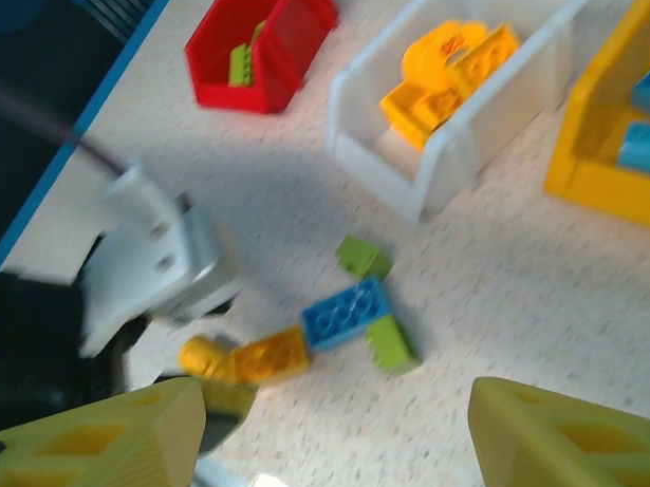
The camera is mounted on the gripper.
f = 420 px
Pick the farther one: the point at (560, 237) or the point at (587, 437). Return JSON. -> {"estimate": "point at (560, 237)"}
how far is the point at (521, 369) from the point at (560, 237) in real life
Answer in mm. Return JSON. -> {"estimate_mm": 93}
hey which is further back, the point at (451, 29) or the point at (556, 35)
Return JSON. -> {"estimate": "point at (451, 29)"}
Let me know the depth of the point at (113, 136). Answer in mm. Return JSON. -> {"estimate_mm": 625}
